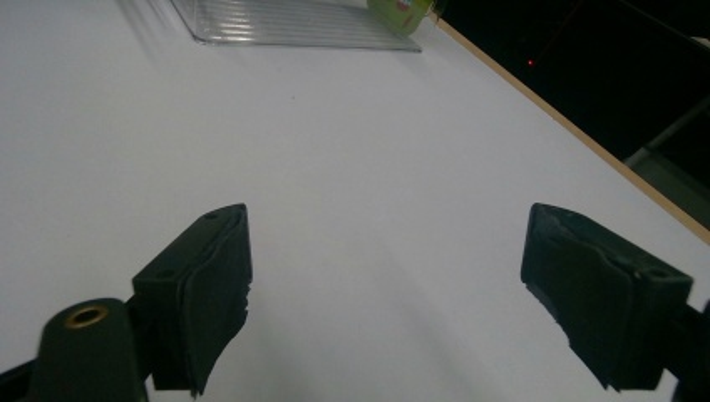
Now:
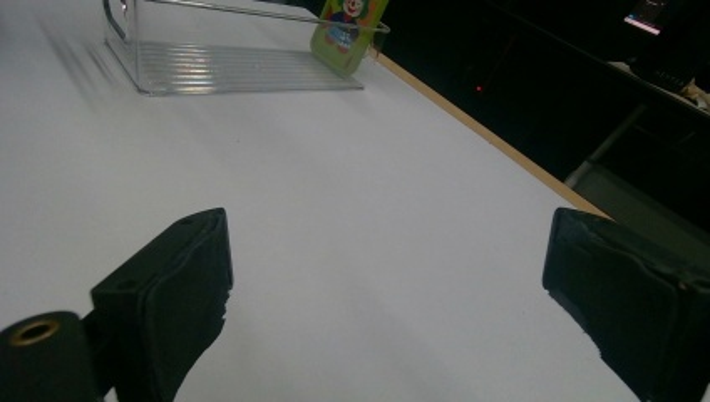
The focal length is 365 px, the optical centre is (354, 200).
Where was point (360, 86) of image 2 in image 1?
[418, 48]
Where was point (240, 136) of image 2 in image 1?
[295, 93]
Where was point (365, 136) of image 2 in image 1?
[424, 102]
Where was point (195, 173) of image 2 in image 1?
[250, 128]
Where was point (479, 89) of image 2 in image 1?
[531, 63]
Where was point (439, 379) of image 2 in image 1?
[502, 370]
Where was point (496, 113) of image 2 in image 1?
[547, 90]
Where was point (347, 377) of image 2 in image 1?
[406, 359]
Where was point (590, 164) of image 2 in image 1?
[647, 152]
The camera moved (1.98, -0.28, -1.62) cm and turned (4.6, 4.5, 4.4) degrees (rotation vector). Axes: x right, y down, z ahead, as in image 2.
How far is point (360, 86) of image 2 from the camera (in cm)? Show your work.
In image 1: (418, 48)
Lens distortion: small
Corrected for the turn = (418, 48) rotated by (-4.6, -4.5, -4.4) degrees = (377, 79)
Shift in x = 377 - 360 = 17 px
Pixels from centre = 377 - 354 = 23 px
Depth = (focal length * move right - pixels from centre * move ahead) / shift = (365 * 1.98 - 23 * (-1.62)) / 17 = (722.7 - (-37.26)) / 17 = 759.96 / 17 = 44.7 cm
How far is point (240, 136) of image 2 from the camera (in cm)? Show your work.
In image 1: (295, 93)
Lens distortion: small
Corrected for the turn = (295, 93) rotated by (-4.6, -4.5, -4.4) degrees = (260, 129)
Shift in x = 260 - 240 = 20 px
Pixels from centre = 260 - 354 = -94 px
Depth = (focal length * move right - pixels from centre * move ahead) / shift = (365 * 1.98 - (-94) * (-1.62)) / 20 = (722.7 - 152.28) / 20 = 570.42 / 20 = 28.5 cm
